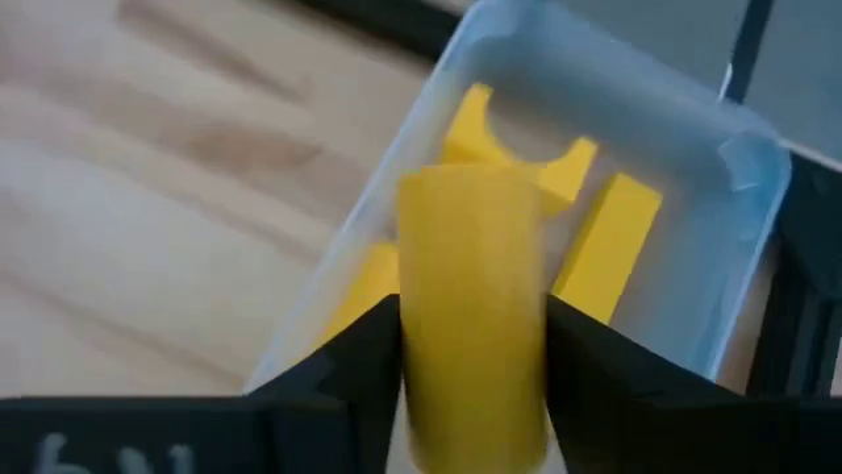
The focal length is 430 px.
How far apart are the jaw tips and the yellow cylinder seen at 469,204? Give it in inches.
1.5
